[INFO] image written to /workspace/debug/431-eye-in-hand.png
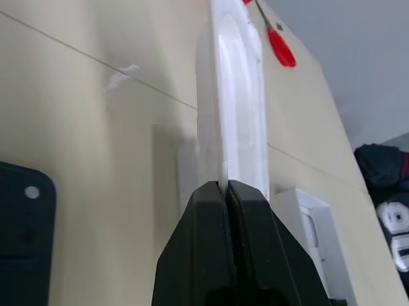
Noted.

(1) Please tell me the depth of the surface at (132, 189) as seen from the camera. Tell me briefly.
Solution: About 8.0 inches.
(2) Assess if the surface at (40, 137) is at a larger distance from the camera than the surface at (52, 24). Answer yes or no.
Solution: no
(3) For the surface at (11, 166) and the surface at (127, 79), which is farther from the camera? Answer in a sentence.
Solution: It would be the surface at (127, 79).
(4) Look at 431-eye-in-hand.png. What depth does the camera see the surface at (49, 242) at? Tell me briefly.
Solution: 5.6 inches, roughly.
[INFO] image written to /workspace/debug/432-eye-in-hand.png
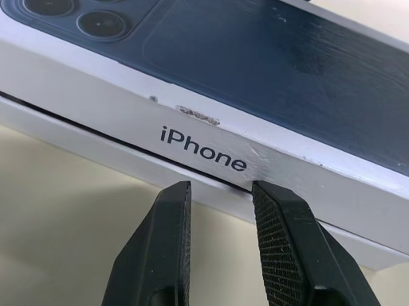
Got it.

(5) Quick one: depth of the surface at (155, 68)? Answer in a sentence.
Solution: It's 3.7 inches away.
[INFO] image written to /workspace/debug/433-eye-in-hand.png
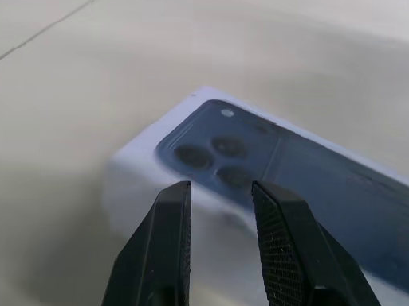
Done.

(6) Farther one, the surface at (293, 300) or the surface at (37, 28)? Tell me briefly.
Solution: Probably the surface at (37, 28).
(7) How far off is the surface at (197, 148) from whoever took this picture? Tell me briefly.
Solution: Approximately 5.0 inches.
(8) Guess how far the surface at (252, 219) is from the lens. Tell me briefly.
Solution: Looks like 4.0 inches.
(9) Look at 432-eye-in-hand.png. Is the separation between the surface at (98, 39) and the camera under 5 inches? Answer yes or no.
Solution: yes
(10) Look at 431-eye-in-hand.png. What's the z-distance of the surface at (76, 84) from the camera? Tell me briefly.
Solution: About 7.9 inches.
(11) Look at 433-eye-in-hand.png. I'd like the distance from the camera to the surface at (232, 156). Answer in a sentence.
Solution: Its depth is about 5.1 inches.
